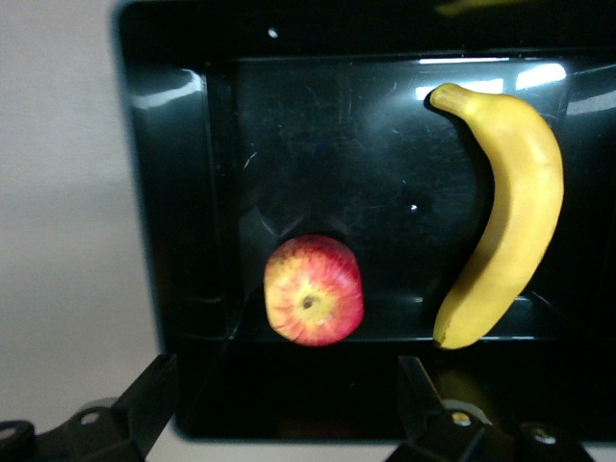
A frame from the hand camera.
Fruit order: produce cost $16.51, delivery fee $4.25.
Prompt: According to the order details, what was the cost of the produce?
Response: The cost of the produce was $16.51.

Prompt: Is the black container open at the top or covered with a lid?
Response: The black container is open at the top.

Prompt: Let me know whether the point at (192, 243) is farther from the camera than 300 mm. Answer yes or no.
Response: no

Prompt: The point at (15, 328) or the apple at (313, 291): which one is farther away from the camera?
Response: the point at (15, 328)

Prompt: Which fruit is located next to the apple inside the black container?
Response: A banana is located next to the apple inside the container.

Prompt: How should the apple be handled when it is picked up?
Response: The apple should be grasped gently around its sides with even pressure so that it is neither bruised nor dropped.

